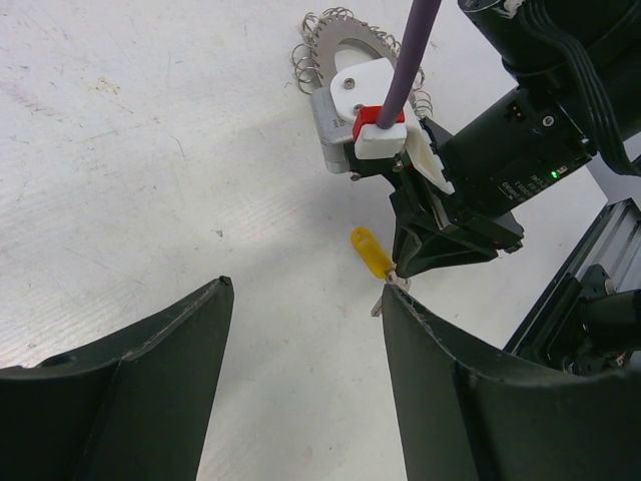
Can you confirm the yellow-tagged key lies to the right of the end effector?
Yep
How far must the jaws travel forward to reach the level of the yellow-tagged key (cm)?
Around 12.9 centimetres
